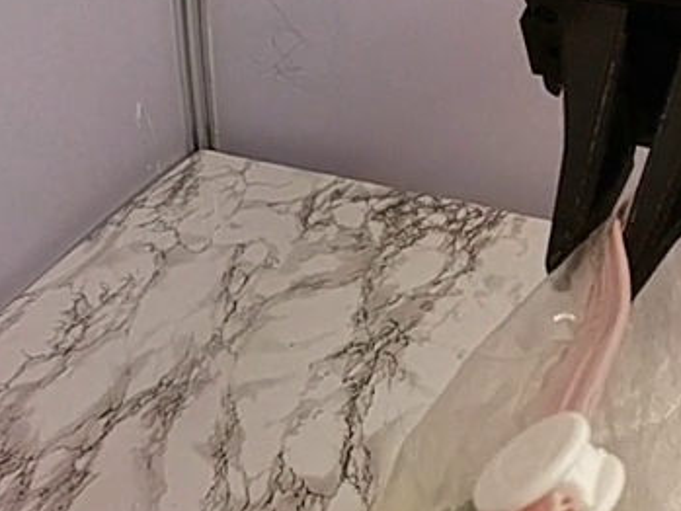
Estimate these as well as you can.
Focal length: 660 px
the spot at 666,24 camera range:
160 millimetres
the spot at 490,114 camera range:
739 millimetres
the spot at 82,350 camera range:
574 millimetres
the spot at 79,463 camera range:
470 millimetres
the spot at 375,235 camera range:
717 millimetres
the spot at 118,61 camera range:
736 millimetres
